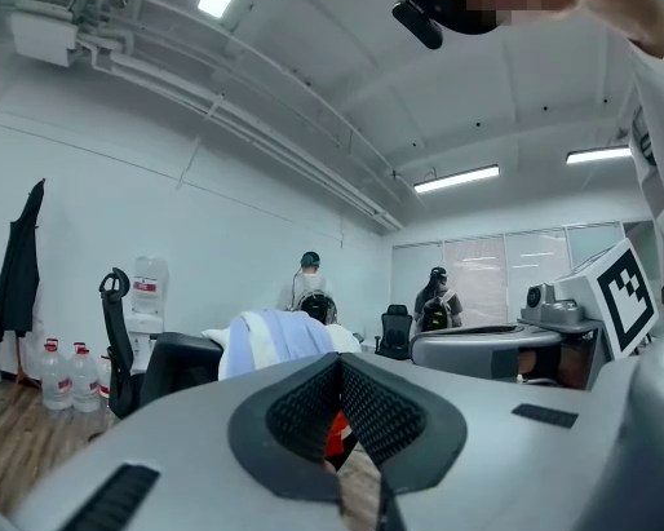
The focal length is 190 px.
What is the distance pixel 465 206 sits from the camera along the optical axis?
9.906 feet

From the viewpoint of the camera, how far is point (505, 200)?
2.531m

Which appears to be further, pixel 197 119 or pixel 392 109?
pixel 392 109

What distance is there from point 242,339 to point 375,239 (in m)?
4.021

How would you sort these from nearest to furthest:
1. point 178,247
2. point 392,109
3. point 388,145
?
point 178,247, point 392,109, point 388,145

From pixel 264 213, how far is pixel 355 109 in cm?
190.8

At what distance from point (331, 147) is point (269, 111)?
1148mm

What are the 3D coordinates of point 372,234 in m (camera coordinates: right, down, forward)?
(0.839, -0.639, 3.934)

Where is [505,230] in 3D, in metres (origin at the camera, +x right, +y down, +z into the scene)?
(2.822, -0.540, 2.513)

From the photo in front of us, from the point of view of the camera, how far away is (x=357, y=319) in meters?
3.429

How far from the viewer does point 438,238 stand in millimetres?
3303

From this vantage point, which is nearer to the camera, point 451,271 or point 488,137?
point 488,137

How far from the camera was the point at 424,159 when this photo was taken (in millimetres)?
2671

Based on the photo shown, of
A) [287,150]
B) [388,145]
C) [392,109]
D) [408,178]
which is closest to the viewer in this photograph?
[287,150]

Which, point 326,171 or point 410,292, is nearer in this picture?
point 326,171

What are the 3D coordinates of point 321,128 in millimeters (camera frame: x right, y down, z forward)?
(-141, -1704, 2111)

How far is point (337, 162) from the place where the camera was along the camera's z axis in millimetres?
2986

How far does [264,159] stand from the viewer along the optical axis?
87.39 inches

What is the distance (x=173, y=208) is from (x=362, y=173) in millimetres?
3055

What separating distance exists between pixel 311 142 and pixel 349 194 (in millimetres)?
983

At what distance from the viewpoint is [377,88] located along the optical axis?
1750 millimetres

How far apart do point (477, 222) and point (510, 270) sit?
0.980 meters

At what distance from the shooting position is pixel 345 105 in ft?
6.680
